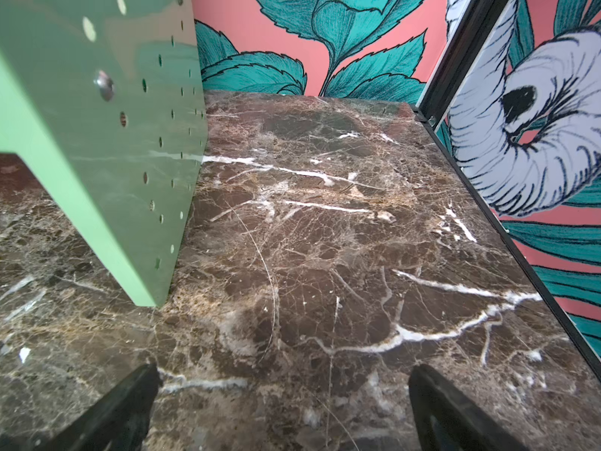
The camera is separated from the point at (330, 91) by sixteen inches.
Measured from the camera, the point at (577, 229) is ten inches away.
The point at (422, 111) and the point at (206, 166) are fifteen inches apart.
